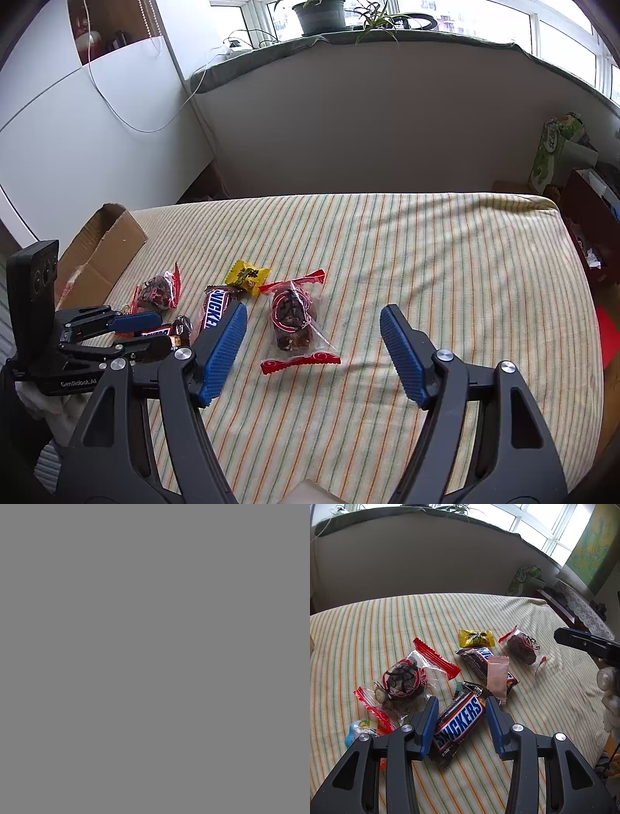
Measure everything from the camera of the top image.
real distance the spot at pixel <187, 226> to the yellow candy @ <248, 276> (cm)	16
the yellow candy @ <248, 276> camera depth (cm)	21
nearer item, the spot at pixel <204, 366> vs the spot at pixel <187, 226>	spot at pixel <204, 366>
more remote of the spot at pixel <384, 409> and the spot at pixel <159, 150>	spot at pixel <159, 150>
closest to lens, the spot at pixel <348, 356> or the spot at pixel <468, 154>	spot at pixel <348, 356>
real distance the spot at pixel <384, 409> to the spot at pixel <468, 154> (cm)	69
